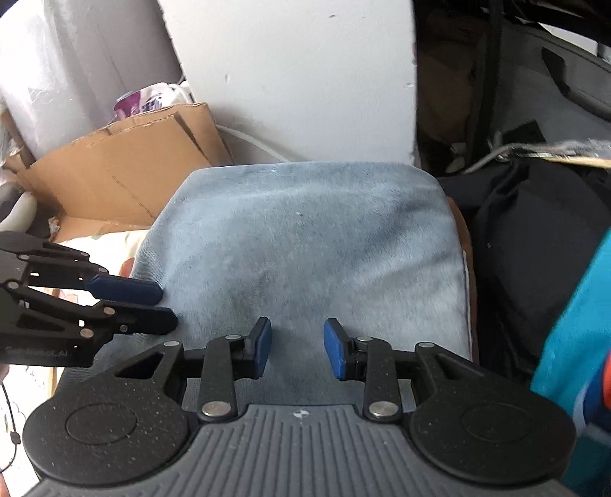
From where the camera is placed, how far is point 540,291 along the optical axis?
0.562 ft

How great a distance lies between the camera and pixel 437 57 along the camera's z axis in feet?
1.40

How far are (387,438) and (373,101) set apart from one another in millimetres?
274

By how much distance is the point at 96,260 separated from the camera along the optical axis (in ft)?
1.50

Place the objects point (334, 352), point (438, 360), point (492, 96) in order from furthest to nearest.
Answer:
1. point (492, 96)
2. point (334, 352)
3. point (438, 360)

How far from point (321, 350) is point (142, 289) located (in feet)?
0.42

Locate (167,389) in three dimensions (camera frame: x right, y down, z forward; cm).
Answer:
(-3.6, 3.4, 6.3)

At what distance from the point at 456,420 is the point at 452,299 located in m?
0.13

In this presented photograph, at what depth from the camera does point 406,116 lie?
24.4cm

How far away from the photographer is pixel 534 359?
16.2cm

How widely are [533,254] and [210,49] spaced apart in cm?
36.0

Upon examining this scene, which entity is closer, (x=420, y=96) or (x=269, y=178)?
(x=269, y=178)

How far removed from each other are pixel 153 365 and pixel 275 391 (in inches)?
2.81

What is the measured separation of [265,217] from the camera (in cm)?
20.1

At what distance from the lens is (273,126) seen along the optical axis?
284mm

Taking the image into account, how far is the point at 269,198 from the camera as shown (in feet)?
0.69

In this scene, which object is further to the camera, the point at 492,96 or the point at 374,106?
the point at 492,96

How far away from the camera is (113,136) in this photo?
28.7cm

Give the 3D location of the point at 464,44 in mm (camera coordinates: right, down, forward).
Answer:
(334, -450, 394)

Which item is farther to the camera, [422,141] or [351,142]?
[422,141]

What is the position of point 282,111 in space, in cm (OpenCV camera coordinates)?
(-2.3, -15.5, 26.8)

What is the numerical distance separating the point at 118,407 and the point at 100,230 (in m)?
0.68

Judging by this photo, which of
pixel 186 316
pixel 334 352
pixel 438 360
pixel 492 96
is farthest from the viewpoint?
pixel 492 96
